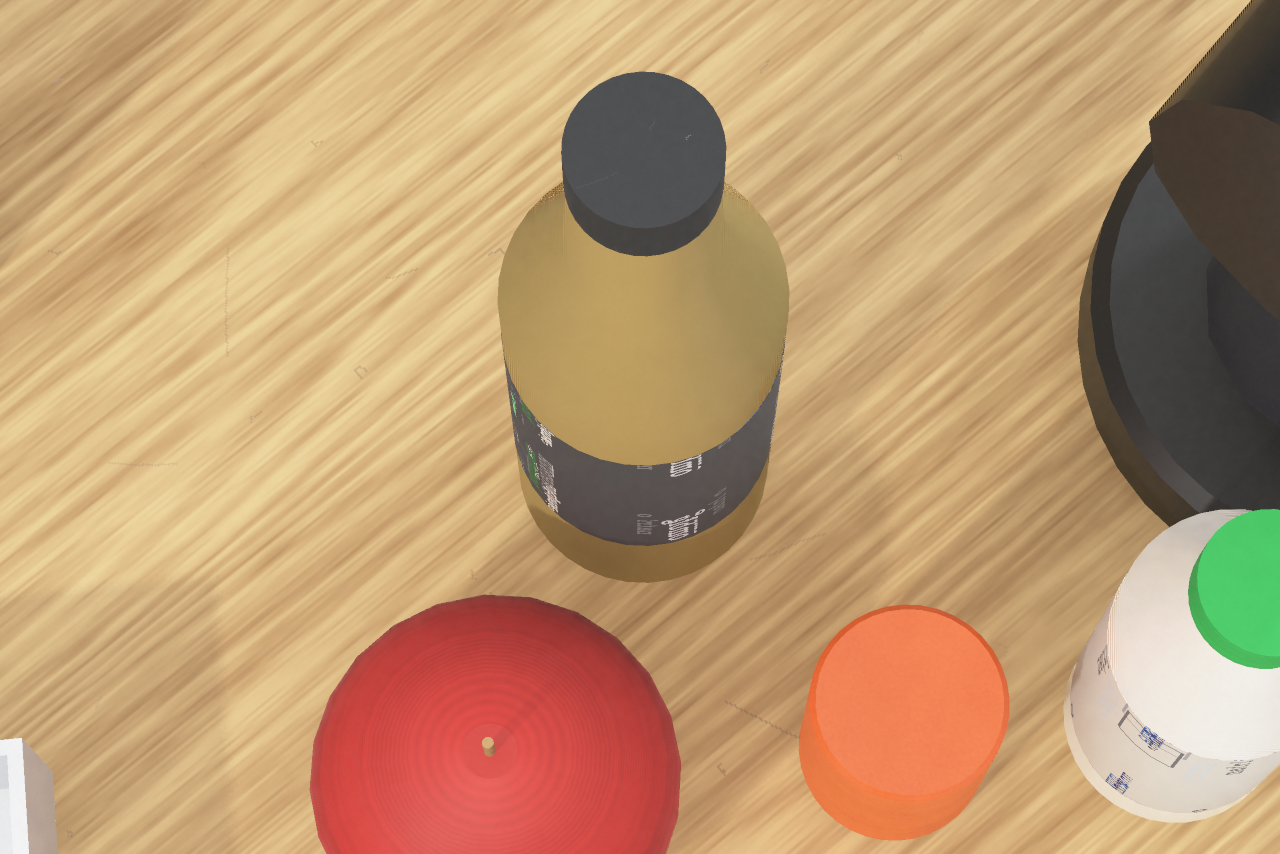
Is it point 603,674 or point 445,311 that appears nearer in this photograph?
point 603,674

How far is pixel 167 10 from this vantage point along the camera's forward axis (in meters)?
0.936

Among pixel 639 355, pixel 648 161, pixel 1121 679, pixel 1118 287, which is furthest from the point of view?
pixel 1118 287

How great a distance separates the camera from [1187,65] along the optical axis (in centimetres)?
93.3

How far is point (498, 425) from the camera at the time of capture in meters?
0.909

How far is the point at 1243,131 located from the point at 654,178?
0.111 meters

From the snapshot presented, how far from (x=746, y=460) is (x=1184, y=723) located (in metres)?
0.113

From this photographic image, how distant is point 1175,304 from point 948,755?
12.7 centimetres

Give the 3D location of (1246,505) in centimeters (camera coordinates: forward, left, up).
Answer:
(86.8, -14.0, -1.8)

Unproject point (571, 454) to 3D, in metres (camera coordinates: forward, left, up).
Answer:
(0.796, 0.014, -0.006)

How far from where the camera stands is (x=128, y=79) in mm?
932

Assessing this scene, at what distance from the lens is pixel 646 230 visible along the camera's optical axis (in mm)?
681

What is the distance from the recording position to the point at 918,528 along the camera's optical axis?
903 millimetres

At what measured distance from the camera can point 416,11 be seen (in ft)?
3.072

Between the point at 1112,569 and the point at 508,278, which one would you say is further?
the point at 1112,569

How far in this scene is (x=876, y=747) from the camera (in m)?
0.829

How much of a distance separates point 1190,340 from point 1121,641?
11.3 centimetres
